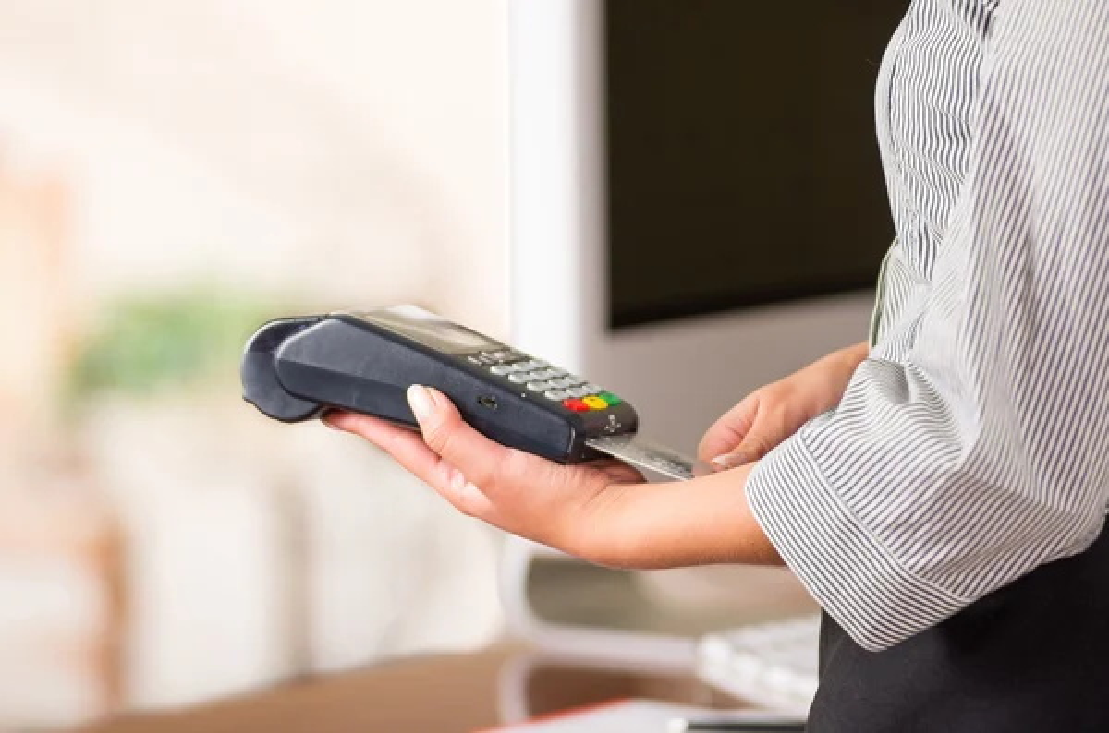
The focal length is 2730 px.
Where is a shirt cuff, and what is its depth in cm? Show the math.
Pixel: (840, 552)
Edge pixels: (758, 462), (915, 632)
Apparent size = √((915 - 758)² + (632 - 462)²) = 231 px
Physical size ≈ 9.9 cm
Distance = focal length · physical size / apparent size = 2730 · 9.9 / 231 = 117.0 cm
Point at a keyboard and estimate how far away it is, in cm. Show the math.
Pixel: (764, 661)
Edge pixels: (697, 661), (816, 663)
Apparent size = √((816 - 697)² + (663 - 661)²) = 119 px
Physical size ≈ 8.1 cm
Distance = focal length · physical size / apparent size = 2730 · 8.1 / 119 = 185.8 cm
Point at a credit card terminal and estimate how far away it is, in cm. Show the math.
Pixel: (427, 360)
Edge pixels: (246, 346), (638, 420)
Apparent size = √((638 - 246)² + (420 - 346)²) = 399 px
Physical size ≈ 19.0 cm
Distance = focal length · physical size / apparent size = 2730 · 19.0 / 399 = 130.0 cm
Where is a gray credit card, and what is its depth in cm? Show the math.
Pixel: (649, 456)
Edge pixels: (586, 440), (712, 471)
Apparent size = √((712 - 586)² + (471 - 440)²) = 130 px
Physical size ≈ 6.0 cm
Distance = focal length · physical size / apparent size = 2730 · 6.0 / 130 = 126.0 cm
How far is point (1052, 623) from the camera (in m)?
1.22
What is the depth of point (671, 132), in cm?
192.4
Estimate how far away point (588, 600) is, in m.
2.11
